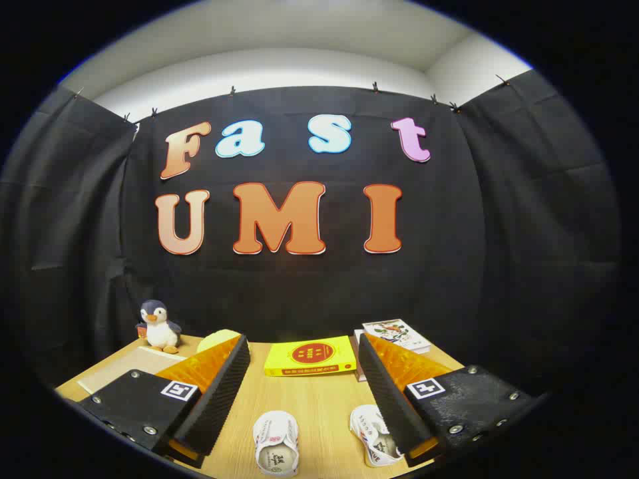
I want to know how far the plush penguin at (159, 326) is from the camera. Report lengths in mm.
536 millimetres
Depth difference? the point at (345, 107) vs. the wooden table at (309, 399). Report lengths in mm.
446 millimetres
the point at (255, 250) vs the yellow book at (309, 358), which is further away
The point at (255, 250)
